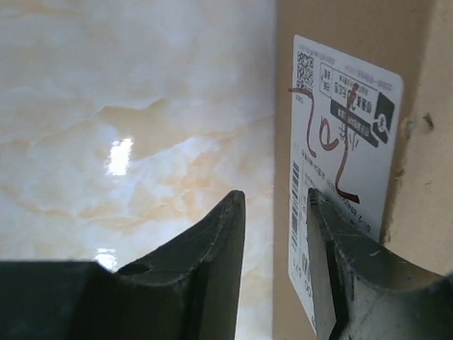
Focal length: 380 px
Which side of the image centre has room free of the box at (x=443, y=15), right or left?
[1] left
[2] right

[1] left

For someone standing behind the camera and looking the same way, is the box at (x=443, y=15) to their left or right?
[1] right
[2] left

[1] right

